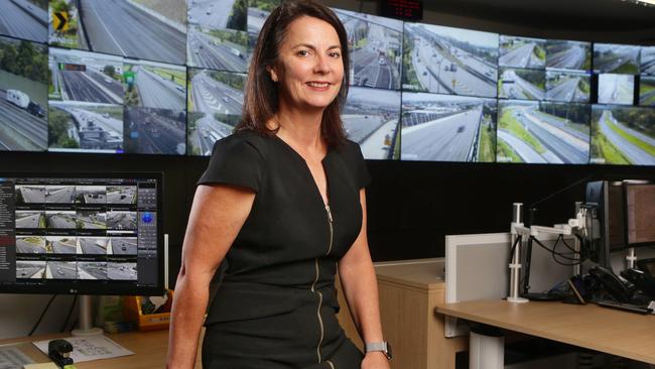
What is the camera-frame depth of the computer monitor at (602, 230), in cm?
263.5
